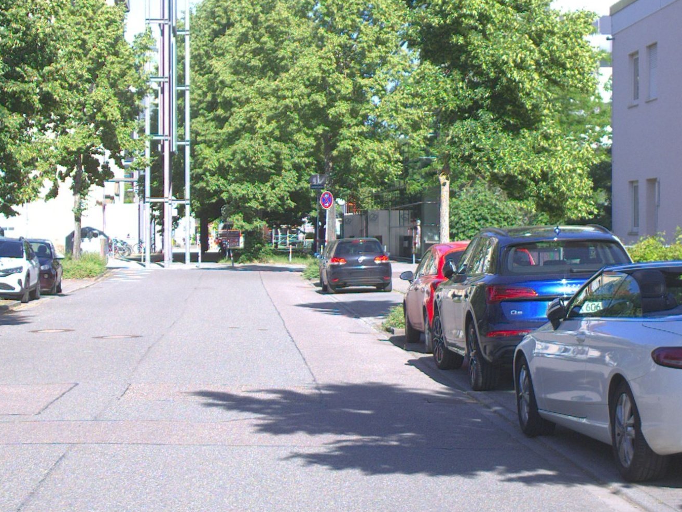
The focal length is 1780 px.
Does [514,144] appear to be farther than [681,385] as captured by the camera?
Yes

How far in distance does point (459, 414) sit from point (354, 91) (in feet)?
148

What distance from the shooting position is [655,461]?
36.2ft

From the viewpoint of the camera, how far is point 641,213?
51.9 metres

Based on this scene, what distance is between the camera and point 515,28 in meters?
29.8

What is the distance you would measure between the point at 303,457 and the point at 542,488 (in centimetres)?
218

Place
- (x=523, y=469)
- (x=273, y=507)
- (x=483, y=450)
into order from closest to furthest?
1. (x=273, y=507)
2. (x=523, y=469)
3. (x=483, y=450)

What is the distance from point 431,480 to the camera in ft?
38.8

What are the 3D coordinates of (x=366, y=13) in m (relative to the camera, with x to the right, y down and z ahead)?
(0.87, -8.16, 60.32)

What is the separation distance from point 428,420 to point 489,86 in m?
14.3

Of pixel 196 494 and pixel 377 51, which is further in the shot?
pixel 377 51

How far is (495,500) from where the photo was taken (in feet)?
35.7

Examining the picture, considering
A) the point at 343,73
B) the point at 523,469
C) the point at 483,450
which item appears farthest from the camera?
the point at 343,73

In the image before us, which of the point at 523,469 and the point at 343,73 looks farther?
the point at 343,73

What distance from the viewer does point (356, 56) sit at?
65465 mm

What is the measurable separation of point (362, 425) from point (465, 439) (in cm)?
123

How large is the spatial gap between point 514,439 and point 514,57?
1487 centimetres

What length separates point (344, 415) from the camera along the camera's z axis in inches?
633

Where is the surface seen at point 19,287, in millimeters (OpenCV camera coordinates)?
(-7341, 722, 40405)

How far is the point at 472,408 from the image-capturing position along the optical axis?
56.0 feet

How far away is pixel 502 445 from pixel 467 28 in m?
15.4

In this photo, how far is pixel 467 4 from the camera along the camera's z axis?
92.2 feet

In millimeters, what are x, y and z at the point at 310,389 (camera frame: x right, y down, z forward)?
(-319, 1407, 18851)
